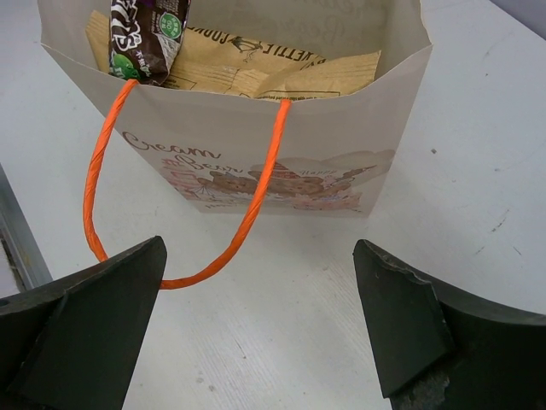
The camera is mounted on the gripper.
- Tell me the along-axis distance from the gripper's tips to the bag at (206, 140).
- 3.6 inches
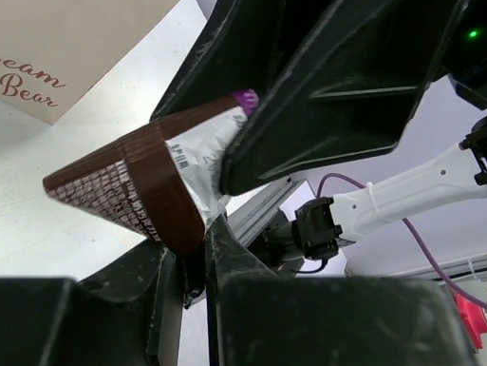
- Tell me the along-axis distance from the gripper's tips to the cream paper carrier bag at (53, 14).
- 8.0 inches
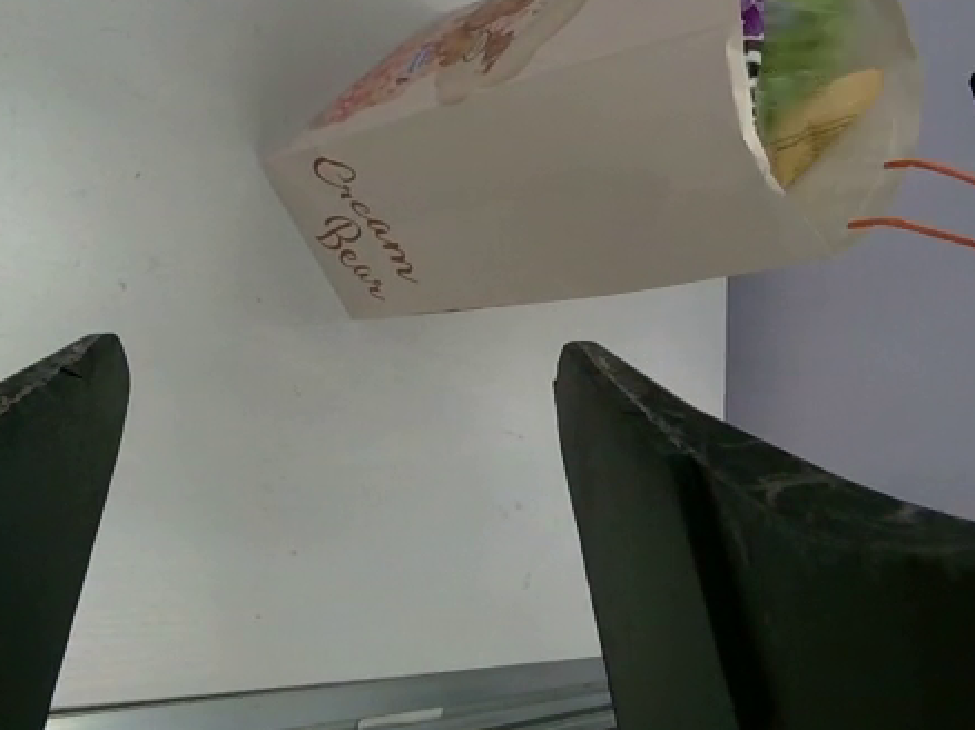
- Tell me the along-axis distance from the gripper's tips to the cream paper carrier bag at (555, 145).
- 7.2 inches
